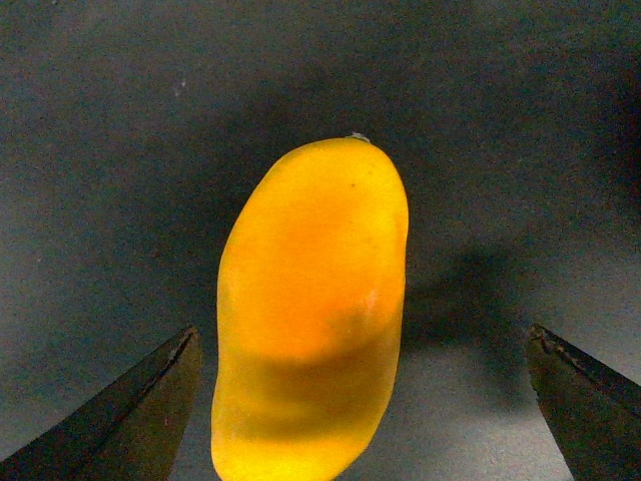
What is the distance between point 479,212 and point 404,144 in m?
0.040

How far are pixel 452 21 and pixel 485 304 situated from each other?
116 millimetres

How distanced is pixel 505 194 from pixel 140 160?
0.160m

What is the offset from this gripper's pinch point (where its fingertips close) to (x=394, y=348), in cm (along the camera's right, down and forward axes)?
(1.4, 0.8, 1.9)

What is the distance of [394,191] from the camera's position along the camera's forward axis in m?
0.124

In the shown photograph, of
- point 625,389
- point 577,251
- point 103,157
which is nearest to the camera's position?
point 625,389

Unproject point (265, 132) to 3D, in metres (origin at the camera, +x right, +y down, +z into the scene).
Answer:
(-0.024, -0.049, 0.175)

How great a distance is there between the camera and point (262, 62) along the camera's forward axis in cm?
18.1

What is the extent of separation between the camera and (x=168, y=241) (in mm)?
178

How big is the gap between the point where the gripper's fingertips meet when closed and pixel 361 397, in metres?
0.024

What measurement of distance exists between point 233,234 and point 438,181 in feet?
0.267

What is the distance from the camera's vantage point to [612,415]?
7.3 centimetres

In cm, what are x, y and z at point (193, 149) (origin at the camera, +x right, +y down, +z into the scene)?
(-5.8, -4.4, 18.2)

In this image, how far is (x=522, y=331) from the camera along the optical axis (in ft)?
0.460

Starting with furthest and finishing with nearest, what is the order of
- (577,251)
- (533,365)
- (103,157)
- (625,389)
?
(103,157) > (577,251) > (533,365) > (625,389)

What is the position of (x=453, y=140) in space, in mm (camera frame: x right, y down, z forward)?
(52, -41, 156)

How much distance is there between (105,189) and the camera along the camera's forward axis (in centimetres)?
18.9

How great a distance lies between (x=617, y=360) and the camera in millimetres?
133

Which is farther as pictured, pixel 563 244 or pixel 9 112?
pixel 9 112

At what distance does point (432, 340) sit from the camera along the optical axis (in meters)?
0.146

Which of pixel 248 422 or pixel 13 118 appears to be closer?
pixel 248 422

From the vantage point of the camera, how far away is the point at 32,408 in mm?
183

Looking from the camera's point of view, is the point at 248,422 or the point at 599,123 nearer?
the point at 248,422

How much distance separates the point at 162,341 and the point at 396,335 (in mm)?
106

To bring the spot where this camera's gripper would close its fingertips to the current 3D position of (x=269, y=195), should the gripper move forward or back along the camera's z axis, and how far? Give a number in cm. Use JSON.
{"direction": "forward", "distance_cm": 2.1}

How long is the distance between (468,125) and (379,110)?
36mm

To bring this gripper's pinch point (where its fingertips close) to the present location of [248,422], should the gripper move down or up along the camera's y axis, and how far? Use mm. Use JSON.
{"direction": "down", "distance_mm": 28}
